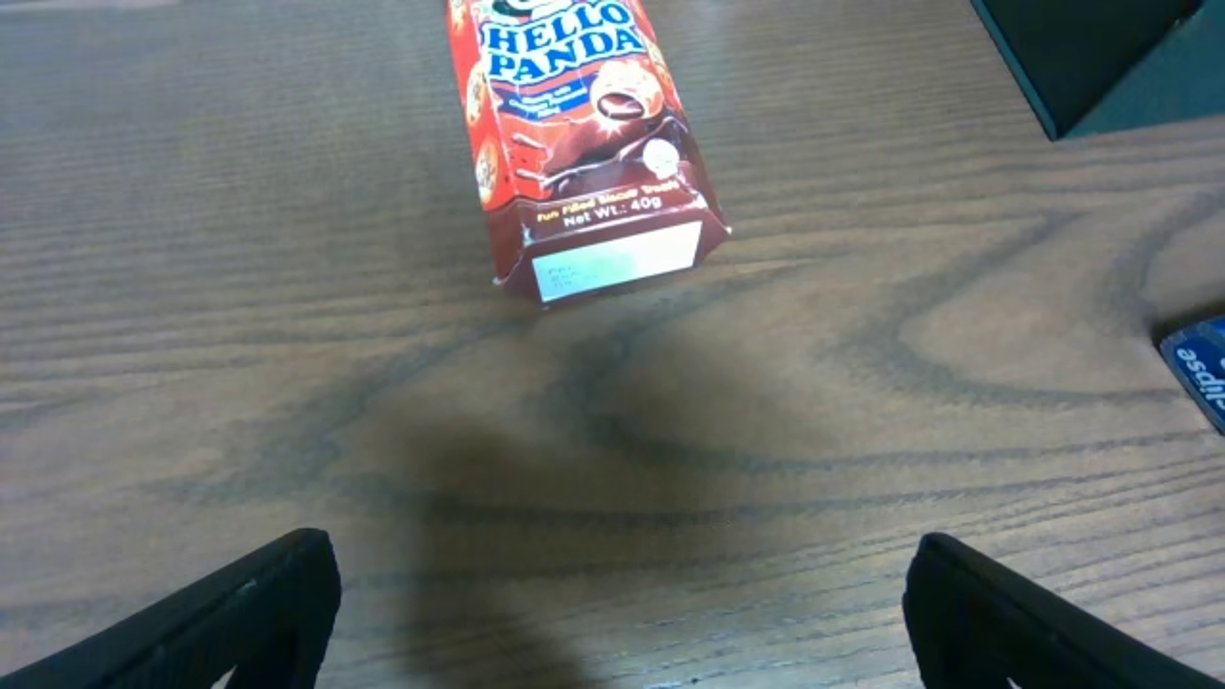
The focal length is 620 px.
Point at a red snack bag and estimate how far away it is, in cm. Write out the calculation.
Position in the image: (594, 184)
Edge pixels: (474, 157), (684, 115)
Size in the image = √((684 − 474)² + (157 − 115)²) = 214 px
Real size ≈ 7.1 cm
Depth = focal length × real size / size in the image = 620 × 7.1 / 214 = 20.6 cm
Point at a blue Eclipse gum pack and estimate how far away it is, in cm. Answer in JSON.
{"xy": [1193, 347], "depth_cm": 21.4}
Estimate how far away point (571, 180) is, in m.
0.193
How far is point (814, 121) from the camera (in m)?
0.256
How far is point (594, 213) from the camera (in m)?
0.189
